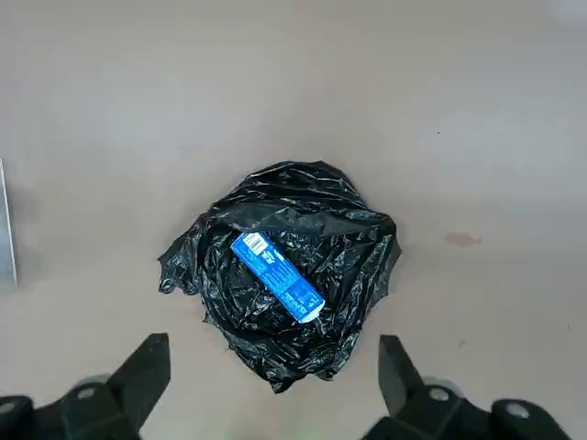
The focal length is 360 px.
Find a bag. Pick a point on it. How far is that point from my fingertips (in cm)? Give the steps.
Where the fingertips would meet: pixel (276, 340), depth ≈ 15.6 cm
Bag: pixel (339, 247), depth ≈ 62.9 cm
Ahead = object depth − fingertip depth = 62.9 − 15.6 = 47.3 cm
Right of the fingertips ≈ 8.7 cm
Down from the fingertips ≈ -1.2 cm
Total distance = √(ahead² + right² + down²) = √(47.3² + 8.7² + (-1.2)²) = 48.1 cm
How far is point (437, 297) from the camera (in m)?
0.662
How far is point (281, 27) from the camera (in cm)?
57.1
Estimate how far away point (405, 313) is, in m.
0.667
